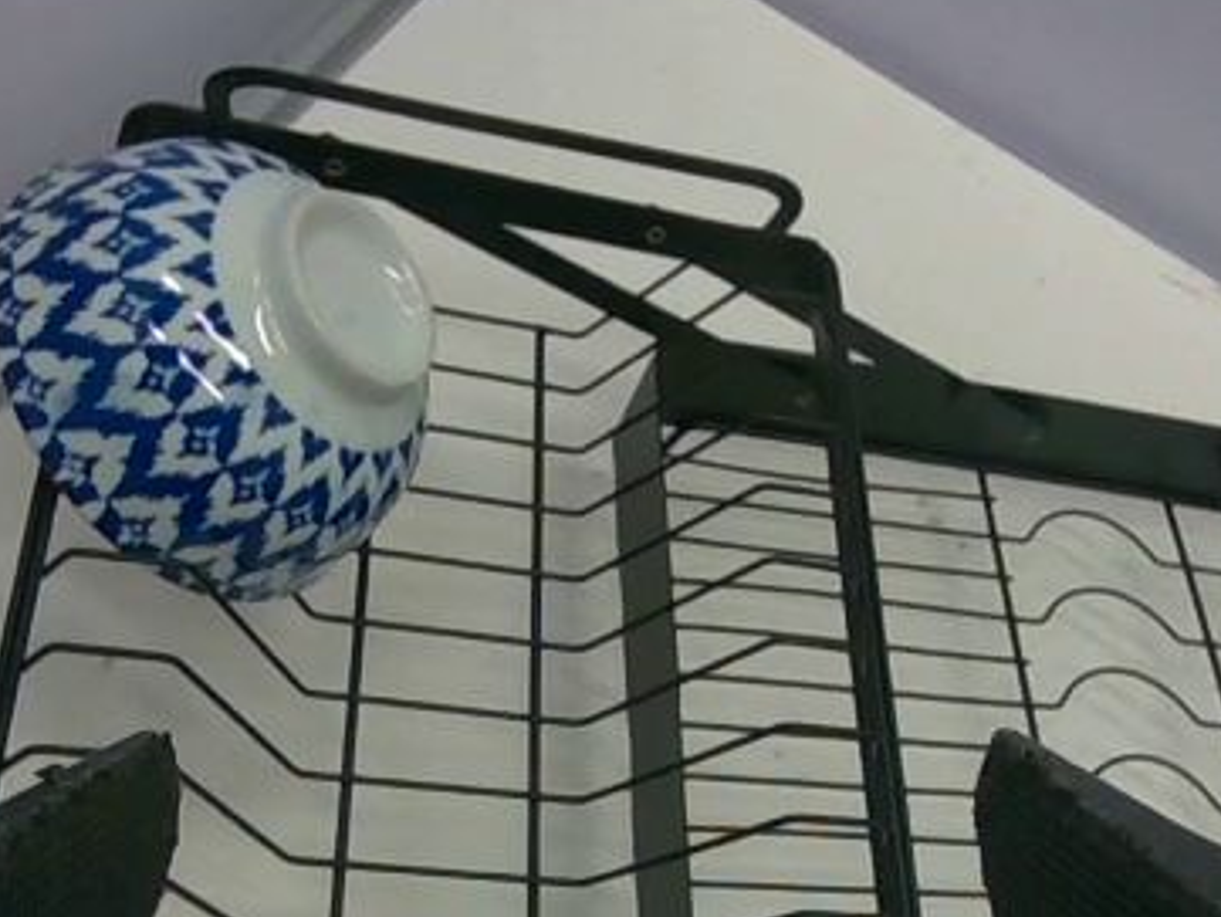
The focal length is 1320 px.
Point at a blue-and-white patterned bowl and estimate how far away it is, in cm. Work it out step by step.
Location: (211, 367)
Edge pixels: (109, 544), (293, 174)
Apparent size = √((293 - 109)² + (544 - 174)²) = 413 px
Actual size ≈ 9.4 cm
Distance from the camera = focal length · actual size / apparent size = 1320 · 9.4 / 413 = 30.0 cm
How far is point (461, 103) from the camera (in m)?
0.56
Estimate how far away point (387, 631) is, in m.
0.44
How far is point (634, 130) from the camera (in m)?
0.59
